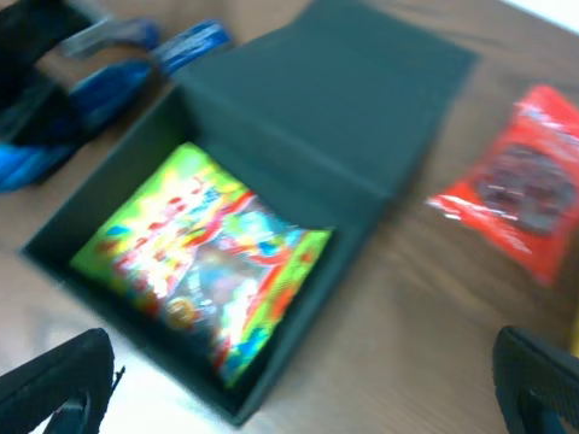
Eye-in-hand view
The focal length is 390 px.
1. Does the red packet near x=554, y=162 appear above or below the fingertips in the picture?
Above
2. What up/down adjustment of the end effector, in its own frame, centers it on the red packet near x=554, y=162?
28 mm down
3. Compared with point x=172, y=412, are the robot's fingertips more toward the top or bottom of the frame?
Top
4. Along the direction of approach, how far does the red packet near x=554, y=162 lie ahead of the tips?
261 mm
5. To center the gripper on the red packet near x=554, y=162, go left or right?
Right
